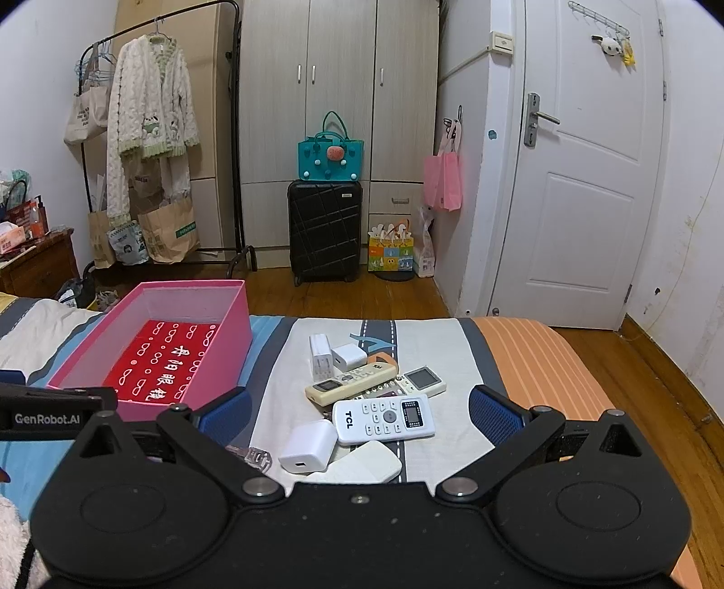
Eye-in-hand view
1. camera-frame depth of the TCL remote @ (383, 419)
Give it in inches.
About 15.5 inches.
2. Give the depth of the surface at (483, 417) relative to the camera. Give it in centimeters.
About 11.5 centimeters.
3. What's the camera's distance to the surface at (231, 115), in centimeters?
About 157.9 centimeters.
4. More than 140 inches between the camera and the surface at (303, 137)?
No.
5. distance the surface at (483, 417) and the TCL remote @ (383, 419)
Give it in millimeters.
About 292 millimeters.
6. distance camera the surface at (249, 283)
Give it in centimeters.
About 175.6 centimeters.
